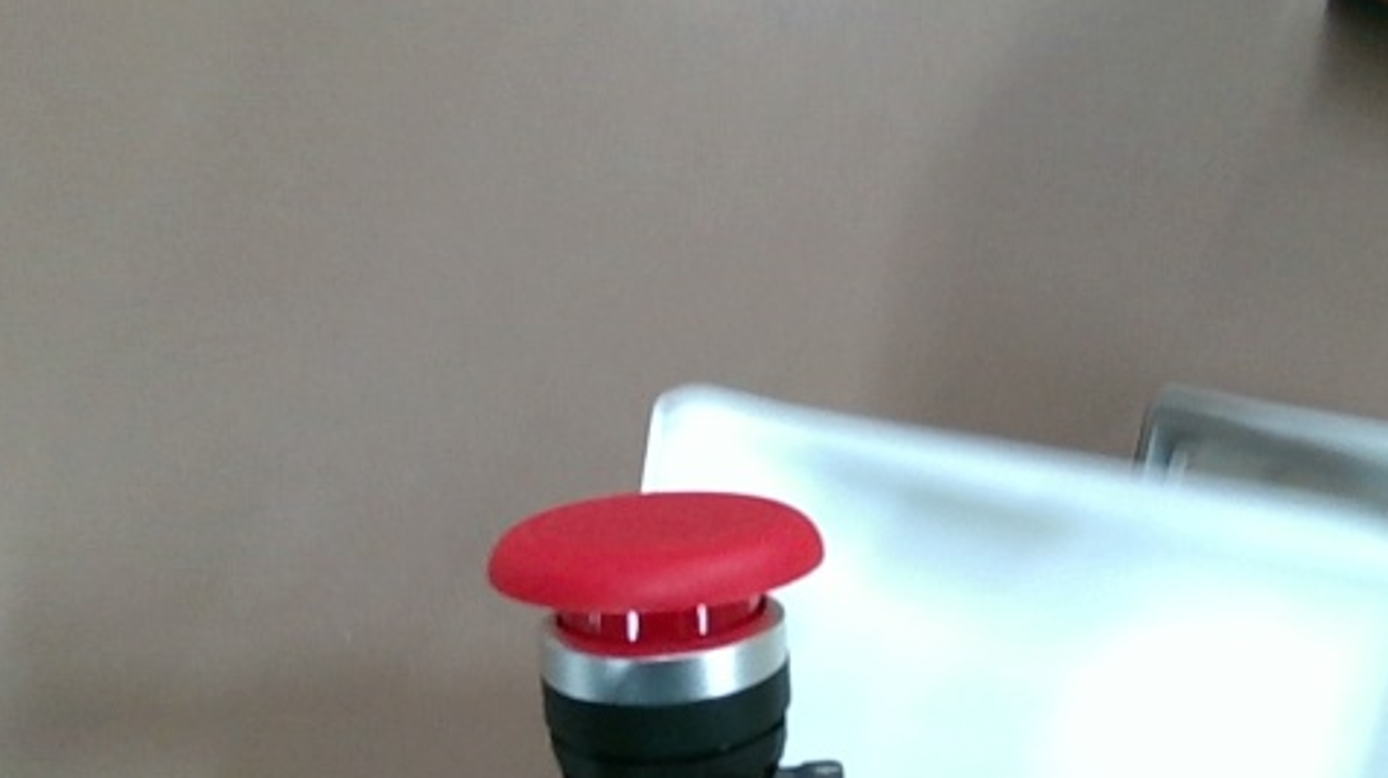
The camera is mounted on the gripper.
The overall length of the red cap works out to 4 centimeters.
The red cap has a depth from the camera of 13 centimeters.
